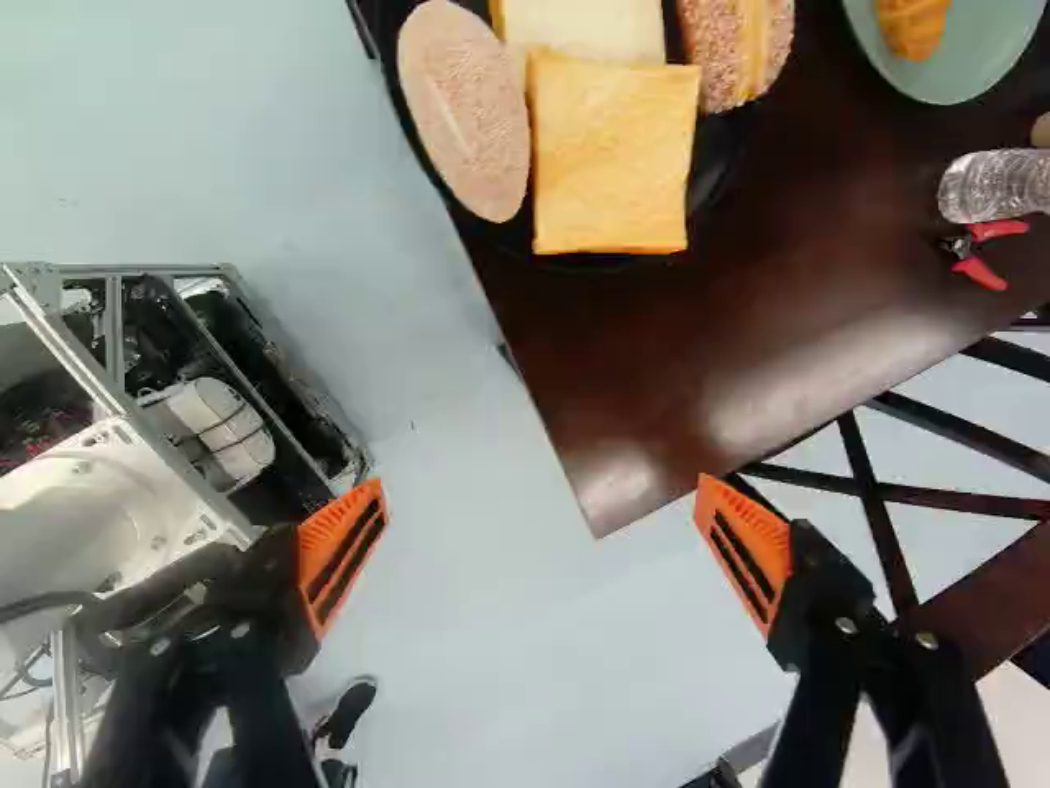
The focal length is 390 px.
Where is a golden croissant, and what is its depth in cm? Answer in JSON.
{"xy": [911, 22], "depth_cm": 27.0}
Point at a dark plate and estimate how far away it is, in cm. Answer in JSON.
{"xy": [717, 178], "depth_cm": 28.8}
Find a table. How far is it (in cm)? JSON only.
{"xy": [721, 347], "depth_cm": 35.0}
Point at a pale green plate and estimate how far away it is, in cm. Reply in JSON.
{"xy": [963, 68], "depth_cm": 30.7}
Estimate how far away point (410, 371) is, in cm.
97.6
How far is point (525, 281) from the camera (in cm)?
29.5
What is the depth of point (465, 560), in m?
1.194
